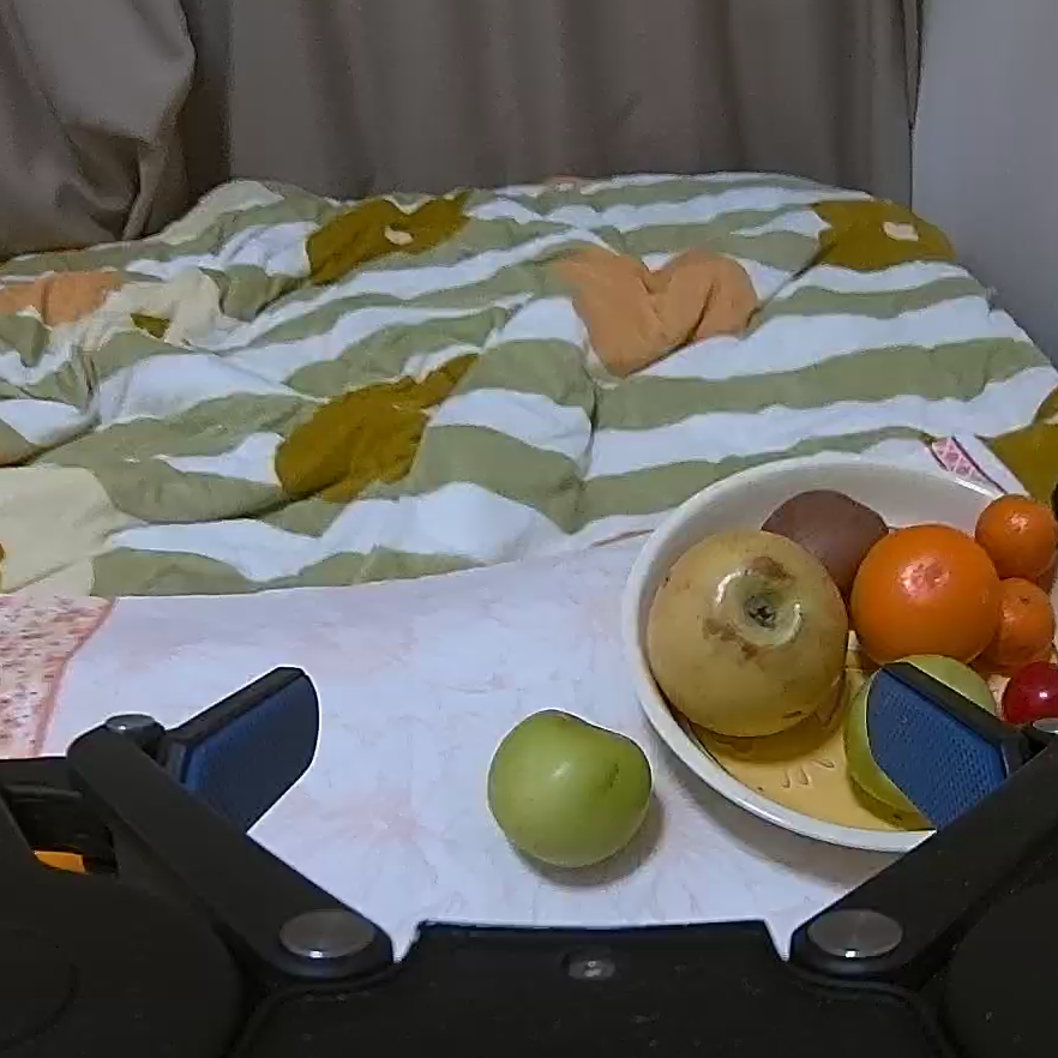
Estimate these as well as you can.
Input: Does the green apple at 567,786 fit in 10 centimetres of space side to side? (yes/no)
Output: Yes.
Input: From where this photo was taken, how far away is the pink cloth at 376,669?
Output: That's 36.1 centimetres.
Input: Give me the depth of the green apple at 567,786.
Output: 26.8 centimetres from the camera.
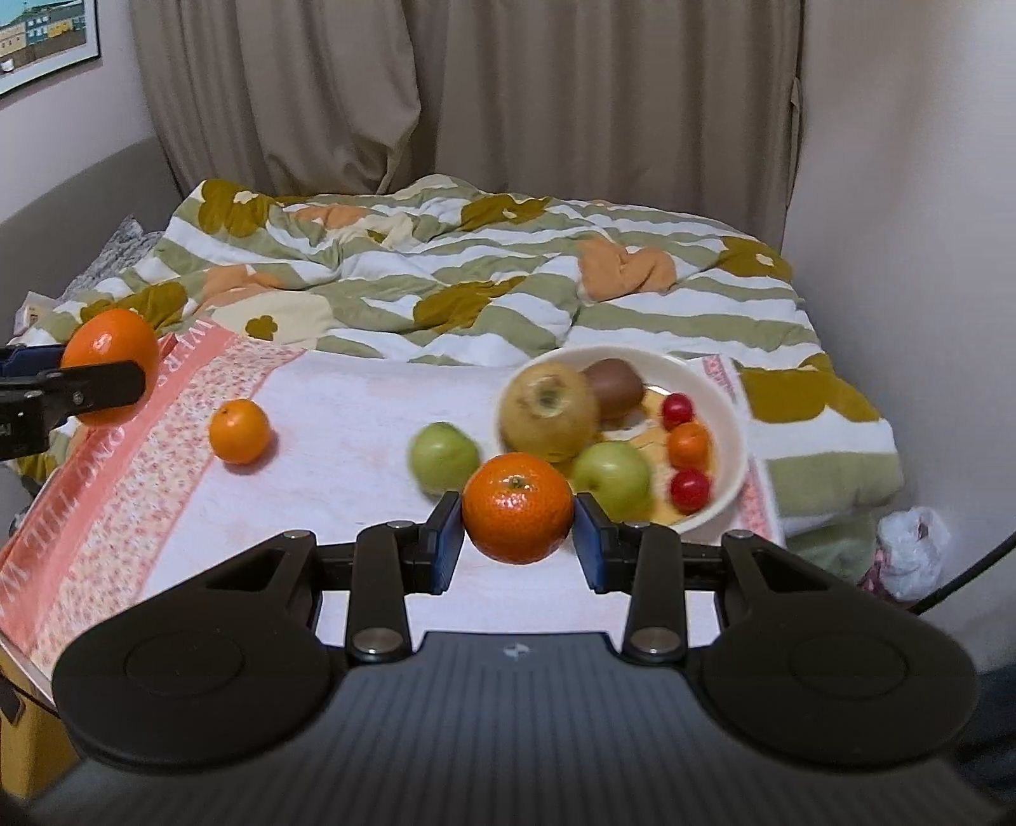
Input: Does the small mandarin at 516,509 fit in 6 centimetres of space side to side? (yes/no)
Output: Yes.
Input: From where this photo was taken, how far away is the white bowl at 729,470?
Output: That's 32.8 centimetres.
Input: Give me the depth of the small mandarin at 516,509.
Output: 12.7 centimetres from the camera.
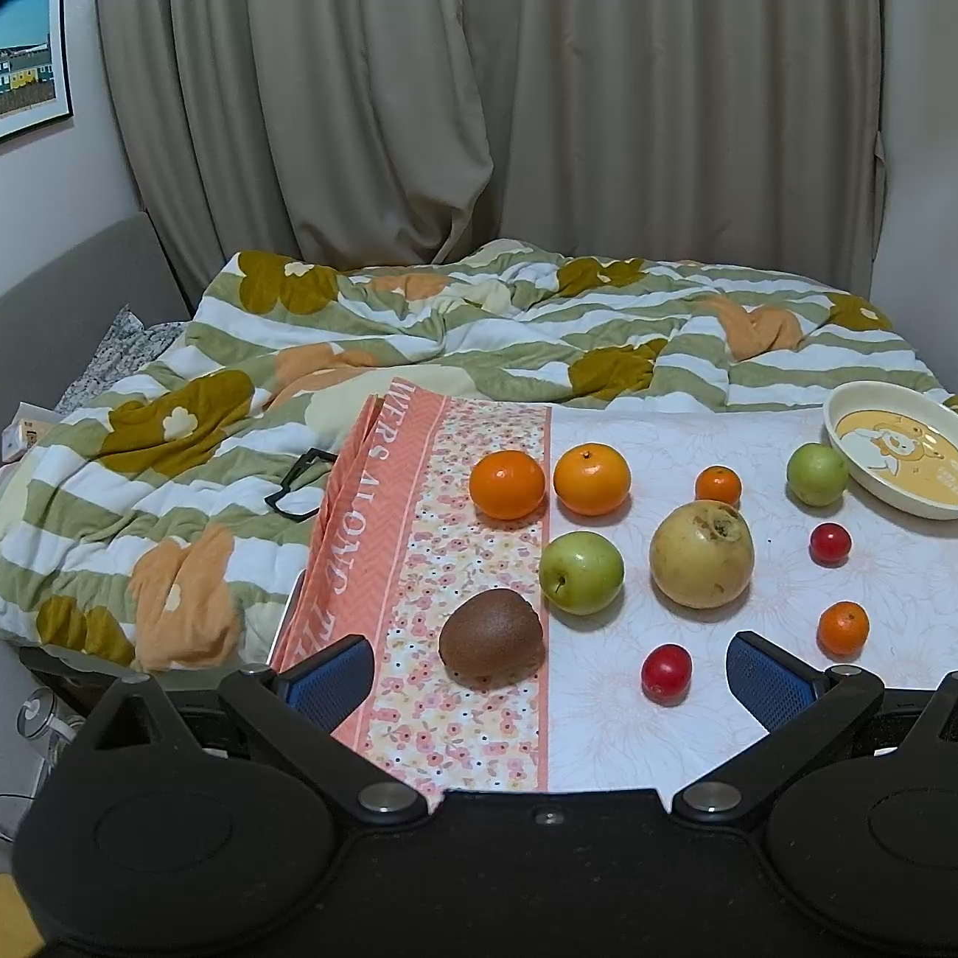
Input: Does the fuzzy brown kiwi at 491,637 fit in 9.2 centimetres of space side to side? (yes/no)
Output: Yes.
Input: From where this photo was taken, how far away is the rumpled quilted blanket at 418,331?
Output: That's 103.4 centimetres.
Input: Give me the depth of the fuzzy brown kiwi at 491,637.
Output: 31.8 centimetres from the camera.
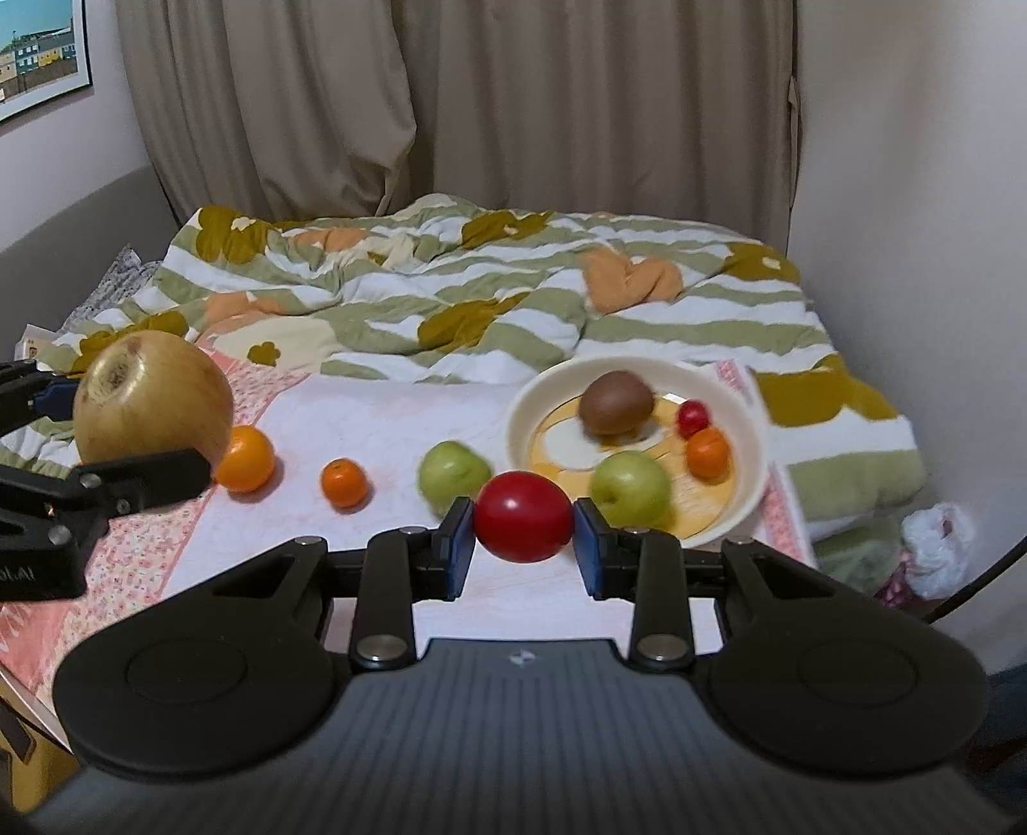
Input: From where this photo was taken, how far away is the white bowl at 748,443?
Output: That's 34.0 centimetres.
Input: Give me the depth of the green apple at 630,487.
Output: 28.5 centimetres from the camera.
